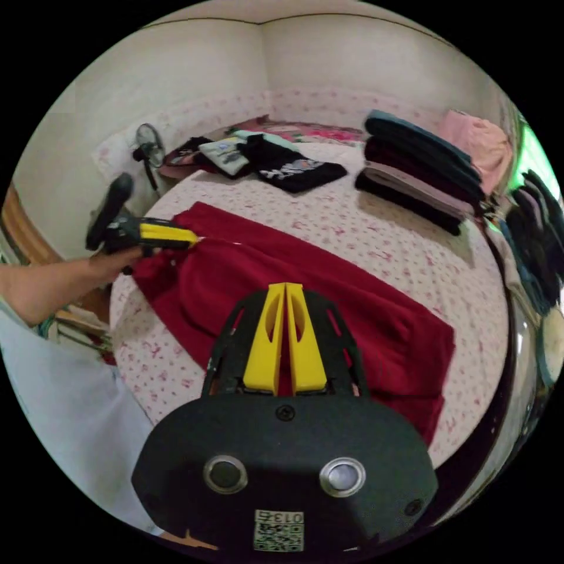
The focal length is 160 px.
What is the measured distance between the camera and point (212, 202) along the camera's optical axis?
0.394 metres

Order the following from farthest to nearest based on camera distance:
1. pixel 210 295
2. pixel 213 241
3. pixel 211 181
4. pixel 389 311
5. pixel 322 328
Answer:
1. pixel 211 181
2. pixel 213 241
3. pixel 210 295
4. pixel 389 311
5. pixel 322 328

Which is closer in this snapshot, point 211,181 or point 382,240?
point 382,240

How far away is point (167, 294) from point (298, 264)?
0.763ft

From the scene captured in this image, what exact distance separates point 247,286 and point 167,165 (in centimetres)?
167.3

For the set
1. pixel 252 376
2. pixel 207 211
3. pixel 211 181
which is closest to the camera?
pixel 252 376

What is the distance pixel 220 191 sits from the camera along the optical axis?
423mm

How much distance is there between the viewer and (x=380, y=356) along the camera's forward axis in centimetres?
16.5

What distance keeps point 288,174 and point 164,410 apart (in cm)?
57.9

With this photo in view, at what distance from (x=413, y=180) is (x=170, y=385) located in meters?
0.622

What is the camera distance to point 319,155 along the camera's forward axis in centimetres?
52.8

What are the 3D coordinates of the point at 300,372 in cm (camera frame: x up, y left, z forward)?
(-3.6, -0.7, 6.3)

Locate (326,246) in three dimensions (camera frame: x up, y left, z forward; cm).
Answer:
(7.1, -7.8, 28.1)

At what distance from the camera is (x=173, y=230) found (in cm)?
22.4

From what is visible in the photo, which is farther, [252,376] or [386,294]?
[386,294]

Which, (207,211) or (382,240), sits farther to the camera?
(207,211)

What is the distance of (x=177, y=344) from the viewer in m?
0.210

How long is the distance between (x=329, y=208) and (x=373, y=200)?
13.9 cm

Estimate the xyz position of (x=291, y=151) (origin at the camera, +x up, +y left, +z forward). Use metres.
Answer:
(0.456, -0.026, 0.446)

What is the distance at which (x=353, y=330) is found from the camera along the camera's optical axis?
19.1 centimetres

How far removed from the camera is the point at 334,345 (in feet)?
0.242

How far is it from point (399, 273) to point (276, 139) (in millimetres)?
618

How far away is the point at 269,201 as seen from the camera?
365 mm
